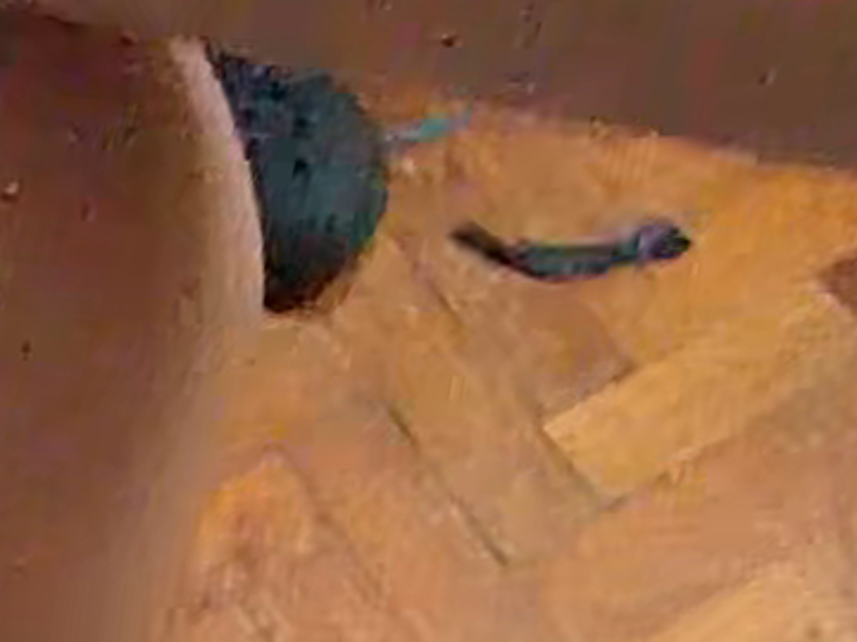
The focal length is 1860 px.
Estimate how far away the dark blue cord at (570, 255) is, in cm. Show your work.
Edges: (457, 245), (691, 239)
Actual span ≈ 9.7 cm
Span in the image = √((691 − 457)² + (245 − 239)²) = 234 px
Depth = focal length × actual span / span in the image = 1860 × 9.7 / 234 = 77.1 cm
